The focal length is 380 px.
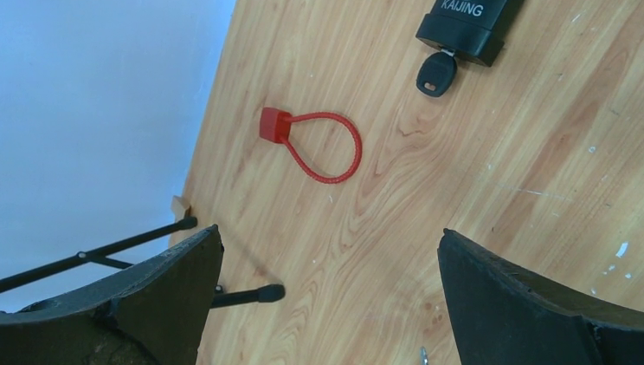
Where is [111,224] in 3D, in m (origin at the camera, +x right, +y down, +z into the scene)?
(-0.325, 0.066, 0.582)

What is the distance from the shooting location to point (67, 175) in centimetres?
50.8

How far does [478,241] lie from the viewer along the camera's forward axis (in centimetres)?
24.2

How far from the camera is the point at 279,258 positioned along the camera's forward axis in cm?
40.5

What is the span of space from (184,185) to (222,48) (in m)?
0.216

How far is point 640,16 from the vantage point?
0.184 m

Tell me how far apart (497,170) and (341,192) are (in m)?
0.141

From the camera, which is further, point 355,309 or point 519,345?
point 355,309

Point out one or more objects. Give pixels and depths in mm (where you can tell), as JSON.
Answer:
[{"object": "black padlock", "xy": [473, 19], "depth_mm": 223}, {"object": "black-headed key", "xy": [436, 74], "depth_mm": 248}, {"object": "red cable lock", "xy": [315, 145]}]

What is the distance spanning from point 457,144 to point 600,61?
91mm

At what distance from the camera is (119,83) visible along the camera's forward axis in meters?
0.487

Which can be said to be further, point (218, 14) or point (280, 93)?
point (218, 14)

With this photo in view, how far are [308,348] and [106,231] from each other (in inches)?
15.66

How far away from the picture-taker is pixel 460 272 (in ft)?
0.402

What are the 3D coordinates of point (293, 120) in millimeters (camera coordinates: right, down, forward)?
(-29, -61, 377)

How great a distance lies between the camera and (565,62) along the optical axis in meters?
0.208

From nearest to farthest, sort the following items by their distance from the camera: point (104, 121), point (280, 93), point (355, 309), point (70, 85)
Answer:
point (355, 309)
point (280, 93)
point (70, 85)
point (104, 121)

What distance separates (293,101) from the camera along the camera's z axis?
39.8 centimetres
